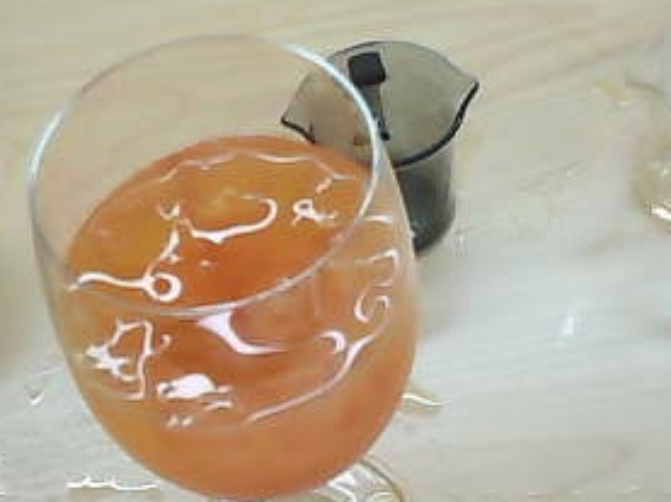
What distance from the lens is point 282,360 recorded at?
0.203m

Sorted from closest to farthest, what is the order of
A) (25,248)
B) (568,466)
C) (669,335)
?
(568,466), (669,335), (25,248)

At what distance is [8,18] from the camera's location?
20.61 inches

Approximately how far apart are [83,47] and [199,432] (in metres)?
0.339

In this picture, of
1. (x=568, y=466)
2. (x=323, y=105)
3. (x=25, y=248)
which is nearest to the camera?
(x=323, y=105)

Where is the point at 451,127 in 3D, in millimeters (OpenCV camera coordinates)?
(41, -43, 395)

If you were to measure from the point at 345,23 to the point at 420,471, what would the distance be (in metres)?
0.220

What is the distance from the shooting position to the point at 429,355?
402 mm

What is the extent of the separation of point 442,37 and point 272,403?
0.317 m

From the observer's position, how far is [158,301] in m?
0.217

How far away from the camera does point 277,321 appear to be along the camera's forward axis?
0.200 meters

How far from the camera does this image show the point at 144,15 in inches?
20.34

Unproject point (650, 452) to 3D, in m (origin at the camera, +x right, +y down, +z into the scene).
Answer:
(0.106, 0.068, 0.374)

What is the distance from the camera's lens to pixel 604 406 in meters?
0.385

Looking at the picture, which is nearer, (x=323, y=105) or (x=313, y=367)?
(x=313, y=367)

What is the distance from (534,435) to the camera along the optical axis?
381 millimetres

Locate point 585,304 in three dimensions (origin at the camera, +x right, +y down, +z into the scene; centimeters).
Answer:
(9.1, 2.0, 41.0)

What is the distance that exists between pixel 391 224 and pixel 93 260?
0.060 m

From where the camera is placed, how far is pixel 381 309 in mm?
217

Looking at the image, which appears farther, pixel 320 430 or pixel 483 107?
pixel 483 107

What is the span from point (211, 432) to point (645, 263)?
0.254 meters

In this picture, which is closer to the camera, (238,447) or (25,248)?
(238,447)

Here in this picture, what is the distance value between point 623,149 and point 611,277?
0.062m
